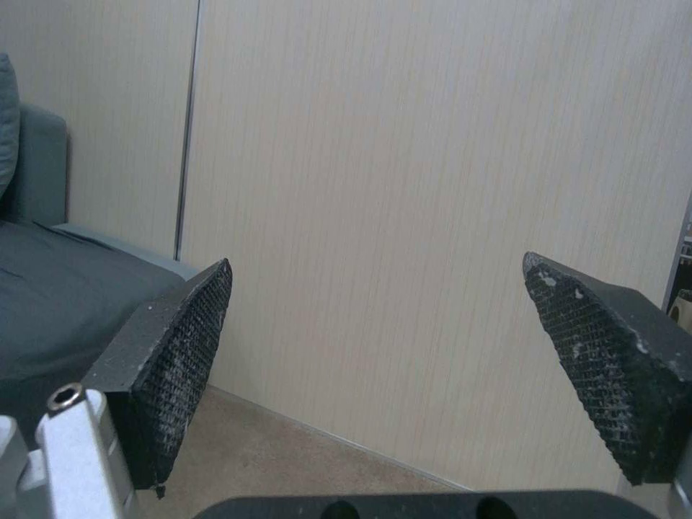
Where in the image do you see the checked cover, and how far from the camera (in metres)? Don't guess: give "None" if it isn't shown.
None
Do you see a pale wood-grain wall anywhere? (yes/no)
yes
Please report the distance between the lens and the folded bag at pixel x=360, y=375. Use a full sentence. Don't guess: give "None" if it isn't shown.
None
